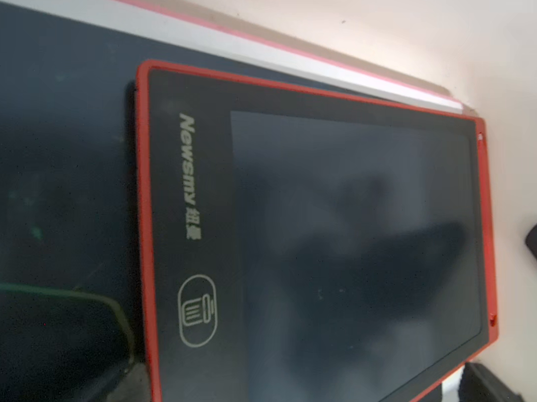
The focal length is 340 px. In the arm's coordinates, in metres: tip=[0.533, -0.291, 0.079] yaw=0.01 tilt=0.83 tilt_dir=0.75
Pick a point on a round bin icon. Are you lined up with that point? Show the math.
Round bin icon: pixel (198, 310)
Spot straight below the gripper: (243, 345)
Error right in the image ~ -0.016 m
Error up in the image ~ 0.014 m
Image right, in the arm's axes = (cos(yaw), sin(yaw)) = (cos(0.01), sin(0.01)) = (1.000, 0.010)
Image up, in the arm's axes = (-sin(yaw), cos(yaw)) = (-0.010, 1.000)
Move = error right * image right + error up * image up = -0.016 * (1.000, 0.010) + 0.014 * (-0.010, 1.000) = (-0.016, 0.014) m
Goal = tip + move = (0.533, -0.291) + (-0.016, 0.014) = (0.517, -0.277) m
Length of the move = sqrt((-0.016)**2 + 0.014**2) = 0.021 m
Lined up (within 0.02 m)? 0.021 >= 0.02, so no
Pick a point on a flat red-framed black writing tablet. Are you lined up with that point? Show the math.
Flat red-framed black writing tablet: pixel (319, 249)
Spot straight below the gripper: (243, 345)
Error right in the image ~ 0.035 m
Error up in the image ~ 0.028 m
Image right, in the arm's axes = (cos(yaw), sin(yaw)) = (cos(0.01), sin(0.01)) = (1.000, 0.010)
Image up, in the arm's axes = (-sin(yaw), cos(yaw)) = (-0.010, 1.000)
Move = error right * image right + error up * image up = 0.035 * (1.000, 0.010) + 0.028 * (-0.010, 1.000) = (0.035, 0.028) m
Goal = tip + move = (0.533, -0.291) + (0.035, 0.028) = (0.568, -0.263) m
Length of the move = sqrt(0.035**2 + 0.028**2) = 0.045 m
Lined up (within 0.02 m)? 0.045 >= 0.02, so no
